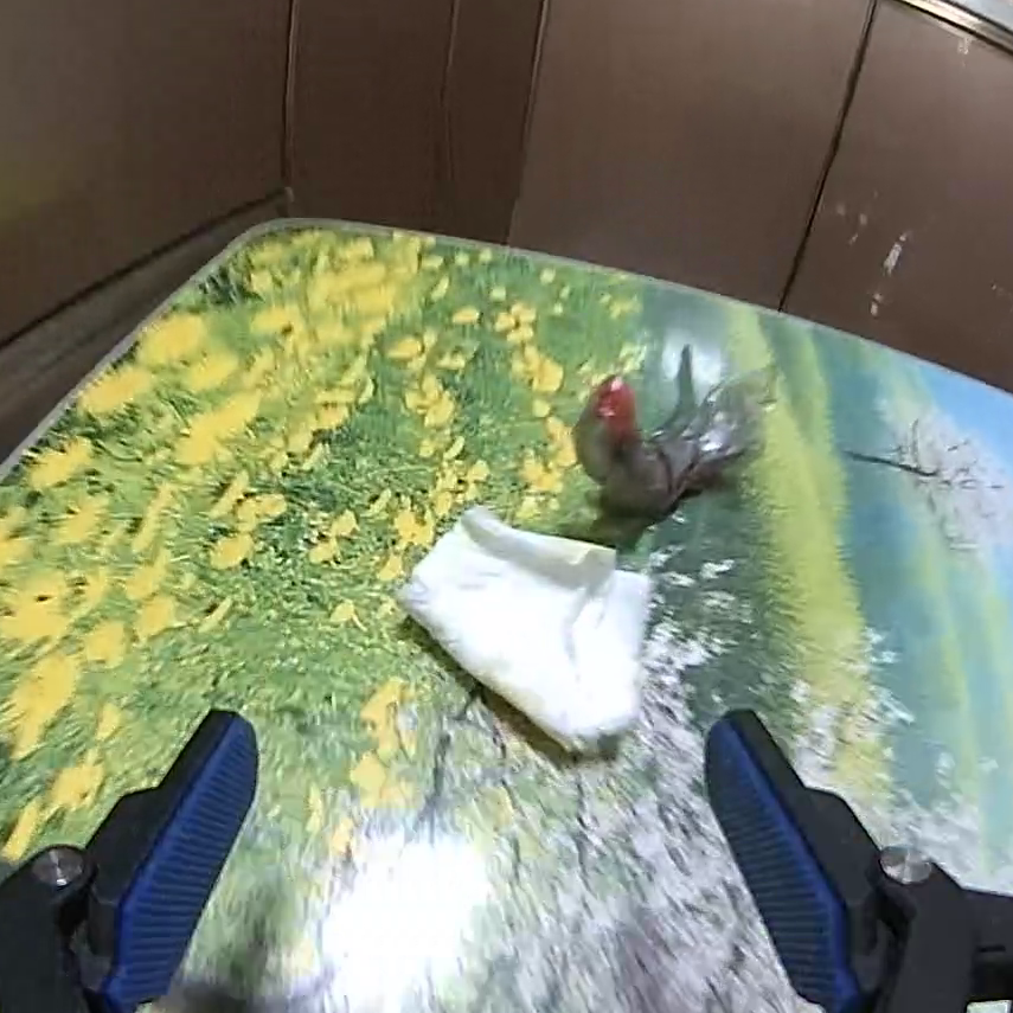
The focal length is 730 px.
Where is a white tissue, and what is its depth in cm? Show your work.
Pixel: (542, 615)
Opposite edges: (443, 535), (639, 688)
Size in the image = sqrt((639 - 443)^2 + (688 - 535)^2) = 249 px
Actual size: about 7.1 cm
Distance = focal length * actual size / size in the image = 730 * 7.1 / 249 = 20.8 cm
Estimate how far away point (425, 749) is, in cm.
17.9
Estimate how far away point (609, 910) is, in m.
0.15
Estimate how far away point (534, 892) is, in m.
0.15
